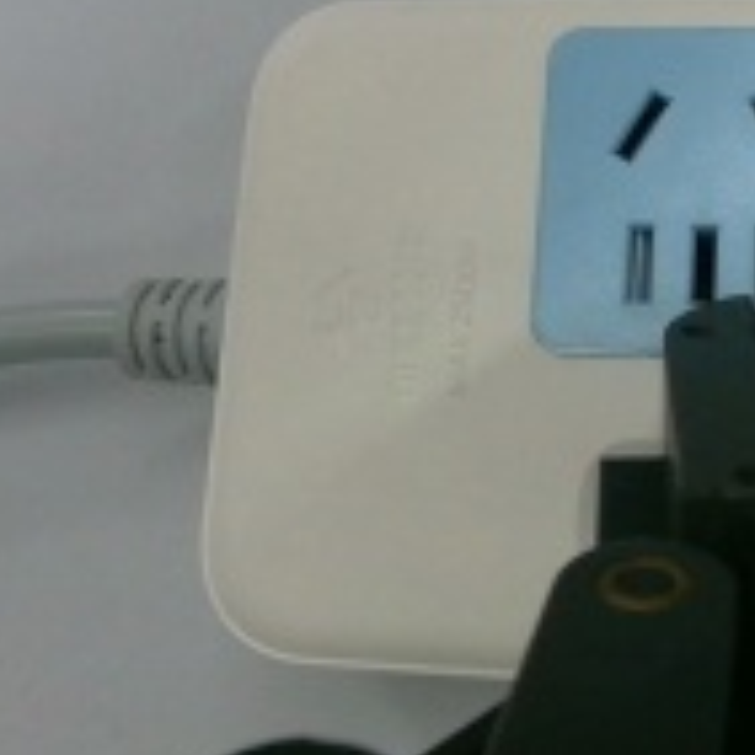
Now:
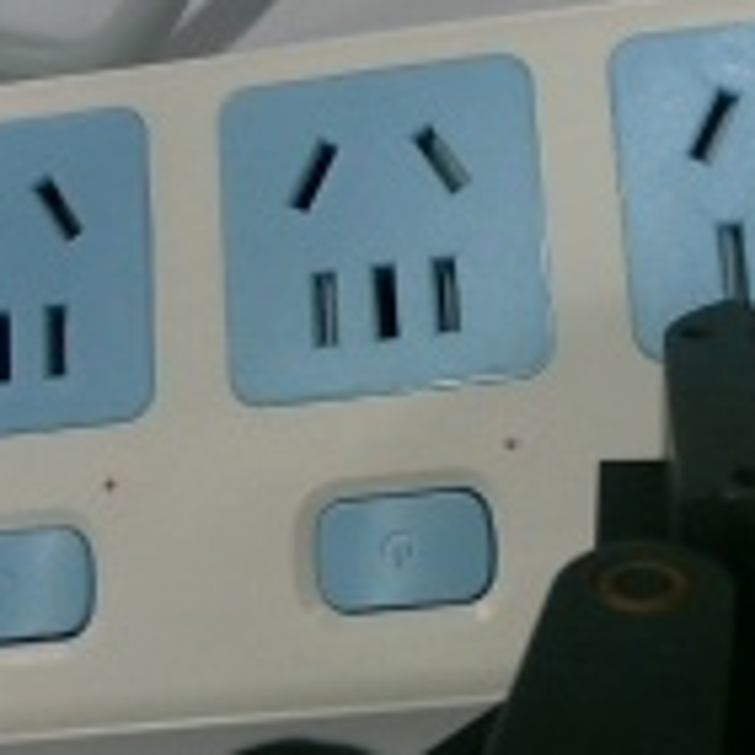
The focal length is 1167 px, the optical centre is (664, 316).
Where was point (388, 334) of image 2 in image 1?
out of view
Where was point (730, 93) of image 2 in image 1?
out of view
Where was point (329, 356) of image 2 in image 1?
out of view
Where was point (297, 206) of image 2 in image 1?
out of view
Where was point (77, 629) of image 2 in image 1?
out of view
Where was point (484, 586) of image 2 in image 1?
out of view
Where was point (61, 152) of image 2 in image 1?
out of view
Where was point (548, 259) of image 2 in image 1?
out of view
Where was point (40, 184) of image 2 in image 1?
out of view
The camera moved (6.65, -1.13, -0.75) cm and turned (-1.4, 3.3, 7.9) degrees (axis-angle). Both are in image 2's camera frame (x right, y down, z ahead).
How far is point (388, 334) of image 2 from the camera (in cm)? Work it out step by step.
In image 1: out of view, so can't triangulate
Depth by eye ≈ 12.0 cm
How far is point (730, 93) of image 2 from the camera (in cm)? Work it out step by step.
In image 1: out of view, so can't triangulate
Depth by eye ≈ 11.9 cm
